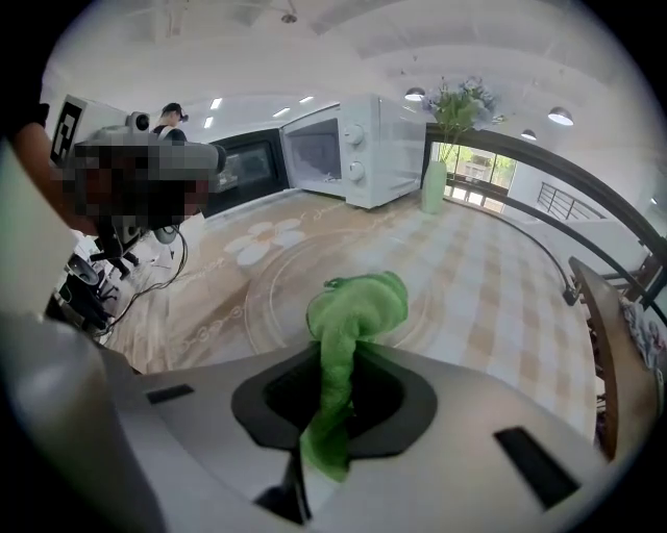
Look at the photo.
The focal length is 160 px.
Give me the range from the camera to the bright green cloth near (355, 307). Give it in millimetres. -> 103 millimetres
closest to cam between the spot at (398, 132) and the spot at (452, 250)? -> The spot at (452, 250)
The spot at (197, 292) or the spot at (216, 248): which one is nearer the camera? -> The spot at (197, 292)
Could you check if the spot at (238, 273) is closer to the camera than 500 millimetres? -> Yes
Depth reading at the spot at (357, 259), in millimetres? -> 234 millimetres
